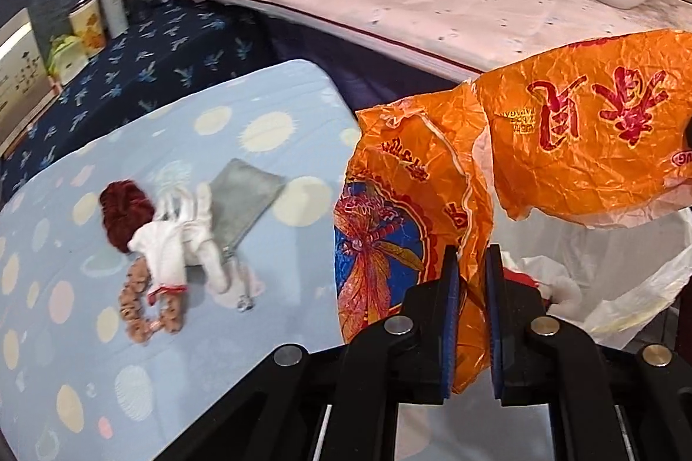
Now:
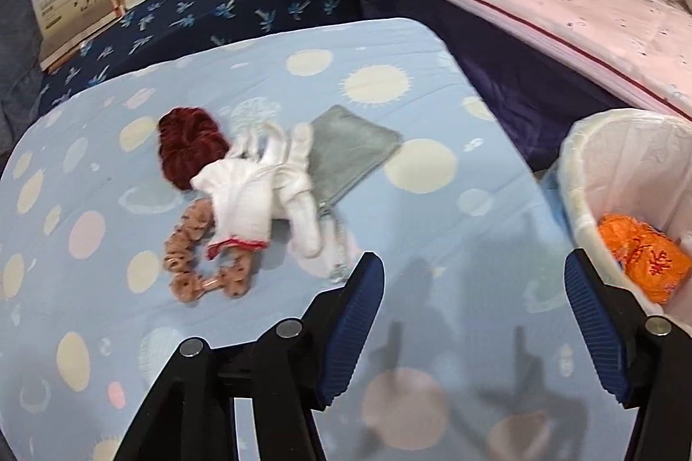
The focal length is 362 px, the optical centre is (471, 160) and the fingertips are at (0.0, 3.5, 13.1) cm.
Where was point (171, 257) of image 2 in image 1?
[125, 308]
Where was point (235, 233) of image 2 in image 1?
[162, 282]
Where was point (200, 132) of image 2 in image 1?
[131, 201]
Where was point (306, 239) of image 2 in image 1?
[216, 279]
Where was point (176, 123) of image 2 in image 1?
[112, 197]
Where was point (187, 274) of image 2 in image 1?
[137, 320]
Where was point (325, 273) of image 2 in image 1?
[234, 304]
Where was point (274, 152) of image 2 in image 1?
[186, 210]
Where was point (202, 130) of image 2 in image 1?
[132, 200]
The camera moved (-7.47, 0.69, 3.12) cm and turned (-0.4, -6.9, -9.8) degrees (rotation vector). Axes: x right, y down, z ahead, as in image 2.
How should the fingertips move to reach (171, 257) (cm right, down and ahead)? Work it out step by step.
Match in image 1: (125, 308)
Lens distortion: too large to triangulate
Estimated depth ≈ 16.5 cm
Right of the camera ≈ -19.1 cm
Down from the camera ≈ 6.2 cm
From the fingertips = (right, down, depth) - fingertips = (-19.1, 6.2, 16.5) - (0.0, 3.5, 13.1) = (-19.1, 2.7, 3.4) cm
Would the fingertips close on that exact spot? no
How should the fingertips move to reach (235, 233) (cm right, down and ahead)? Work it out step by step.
Match in image 1: (162, 282)
Lens distortion: too large to triangulate
Estimated depth ≈ 17.2 cm
Right of the camera ≈ -13.5 cm
Down from the camera ≈ 4.2 cm
From the fingertips = (right, down, depth) - fingertips = (-13.5, 4.2, 17.2) - (0.0, 3.5, 13.1) = (-13.5, 0.7, 4.1) cm
Would the fingertips close on that exact spot? no
